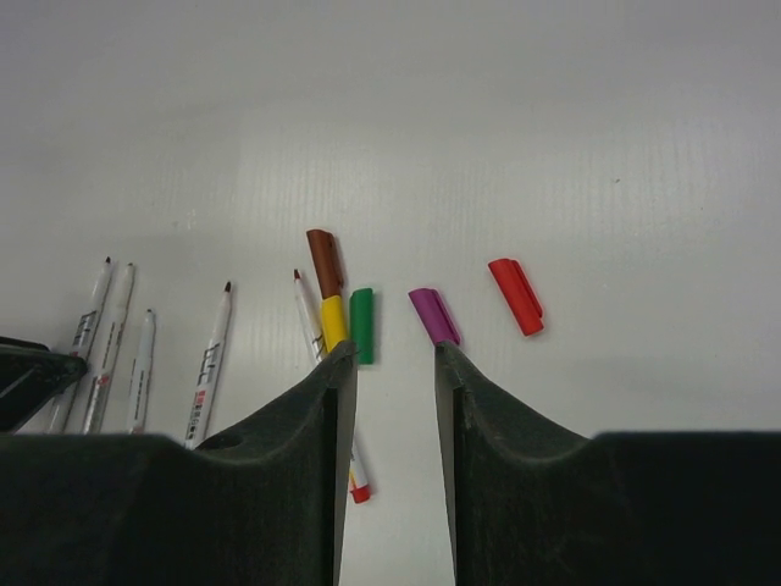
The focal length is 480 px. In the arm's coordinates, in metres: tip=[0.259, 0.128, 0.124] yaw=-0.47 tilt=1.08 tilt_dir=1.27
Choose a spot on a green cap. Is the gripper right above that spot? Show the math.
Green cap: pixel (361, 299)
Where the gripper would land: (459, 362)
Offset right in the image ≈ -0.052 m
Offset up in the image ≈ 0.034 m
Image right, in the arm's axes = (cos(yaw), sin(yaw)) = (cos(-0.47), sin(-0.47)) = (0.892, -0.453)
Image up, in the arm's axes = (-sin(yaw), cos(yaw)) = (0.453, 0.892)
Move = offset right × image right + offset up × image up = -0.052 × (0.892, -0.453) + 0.034 × (0.453, 0.892) = (-0.031, 0.054) m
Goal = tip + move = (0.259, 0.128) + (-0.031, 0.054) = (0.228, 0.182) m
Distance to move = √((-0.031)² + 0.054²) = 0.062 m
Lined up (within 0.02 m)? 0.062 ≥ 0.02, so no
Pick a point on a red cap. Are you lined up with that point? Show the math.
Red cap: pixel (508, 274)
Where the gripper would land: (459, 362)
Offset right in the image ≈ 0.027 m
Offset up in the image ≈ 0.044 m
Image right, in the arm's axes = (cos(yaw), sin(yaw)) = (cos(-0.47), sin(-0.47)) = (0.892, -0.453)
Image up, in the arm's axes = (-sin(yaw), cos(yaw)) = (0.453, 0.892)
Move = offset right × image right + offset up × image up = 0.027 × (0.892, -0.453) + 0.044 × (0.453, 0.892) = (0.044, 0.027) m
Goal = tip + move = (0.259, 0.128) + (0.044, 0.027) = (0.303, 0.155) m
Distance to move = √(0.044² + 0.027²) = 0.052 m
Lined up (within 0.02 m)? 0.052 ≥ 0.02, so no
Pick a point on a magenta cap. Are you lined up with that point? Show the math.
Magenta cap: pixel (427, 299)
Where the gripper would land: (459, 362)
Offset right in the image ≈ -0.015 m
Offset up in the image ≈ 0.033 m
Image right, in the arm's axes = (cos(yaw), sin(yaw)) = (cos(-0.47), sin(-0.47)) = (0.892, -0.453)
Image up, in the arm's axes = (-sin(yaw), cos(yaw)) = (0.453, 0.892)
Move = offset right × image right + offset up × image up = -0.015 × (0.892, -0.453) + 0.033 × (0.453, 0.892) = (0.002, 0.036) m
Goal = tip + move = (0.259, 0.128) + (0.002, 0.036) = (0.261, 0.164) m
Distance to move = √(0.002² + 0.036²) = 0.036 m
Lined up (within 0.02 m)? 0.036 ≥ 0.02, so no
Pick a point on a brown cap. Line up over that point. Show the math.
Brown cap: pixel (321, 241)
Where the gripper would land: (459, 362)
Offset right in the image ≈ -0.076 m
Offset up in the image ≈ 0.069 m
Image right, in the arm's axes = (cos(yaw), sin(yaw)) = (cos(-0.47), sin(-0.47)) = (0.892, -0.453)
Image up, in the arm's axes = (-sin(yaw), cos(yaw)) = (0.453, 0.892)
Move = offset right × image right + offset up × image up = -0.076 × (0.892, -0.453) + 0.069 × (0.453, 0.892) = (-0.037, 0.096) m
Goal = tip + move = (0.259, 0.128) + (-0.037, 0.096) = (0.222, 0.224) m
Distance to move = √((-0.037)² + 0.096²) = 0.103 m
Lined up before the move (within 0.02 m)? 0.103 ≥ 0.02, so no
